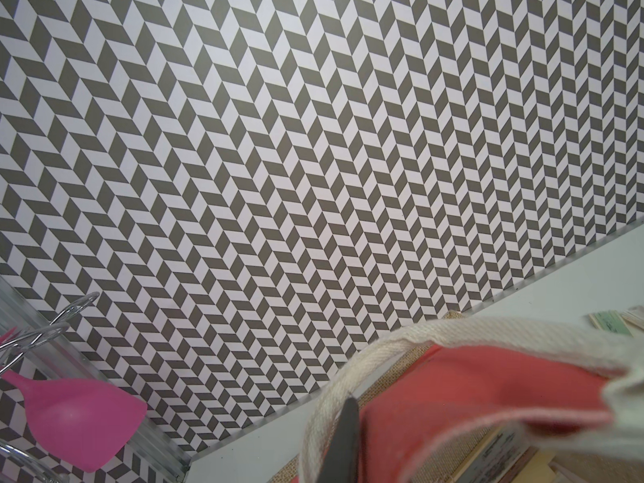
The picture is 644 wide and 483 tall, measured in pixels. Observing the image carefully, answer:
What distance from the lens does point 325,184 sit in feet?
1.375

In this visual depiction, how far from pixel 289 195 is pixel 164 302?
252 millimetres

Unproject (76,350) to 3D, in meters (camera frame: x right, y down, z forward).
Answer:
(-0.367, 0.155, 0.434)

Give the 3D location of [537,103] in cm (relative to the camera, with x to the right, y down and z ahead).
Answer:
(34.8, -21.0, 41.7)

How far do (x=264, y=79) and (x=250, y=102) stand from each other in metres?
0.033

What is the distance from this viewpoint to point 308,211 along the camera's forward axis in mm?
428

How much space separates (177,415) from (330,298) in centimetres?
34.3

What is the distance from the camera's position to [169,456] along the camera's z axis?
0.492 m

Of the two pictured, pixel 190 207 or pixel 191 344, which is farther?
pixel 191 344

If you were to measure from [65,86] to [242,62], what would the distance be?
0.674ft

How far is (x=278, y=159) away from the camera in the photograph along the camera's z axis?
403mm

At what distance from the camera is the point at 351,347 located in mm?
501

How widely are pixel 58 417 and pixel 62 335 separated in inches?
6.11

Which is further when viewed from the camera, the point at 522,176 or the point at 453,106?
the point at 522,176

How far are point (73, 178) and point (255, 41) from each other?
287 millimetres

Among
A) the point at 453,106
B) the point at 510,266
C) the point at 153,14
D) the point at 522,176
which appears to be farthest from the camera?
the point at 510,266

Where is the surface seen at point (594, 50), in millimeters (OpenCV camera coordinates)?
(427, -282, 401)

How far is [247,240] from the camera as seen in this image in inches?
16.91

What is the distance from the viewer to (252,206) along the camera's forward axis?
1.368 ft

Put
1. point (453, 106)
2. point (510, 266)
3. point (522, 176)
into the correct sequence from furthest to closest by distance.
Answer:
point (510, 266), point (522, 176), point (453, 106)

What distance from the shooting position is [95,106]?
36.7 cm

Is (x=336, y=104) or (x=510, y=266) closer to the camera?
(x=336, y=104)

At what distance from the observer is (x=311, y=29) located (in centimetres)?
36.5
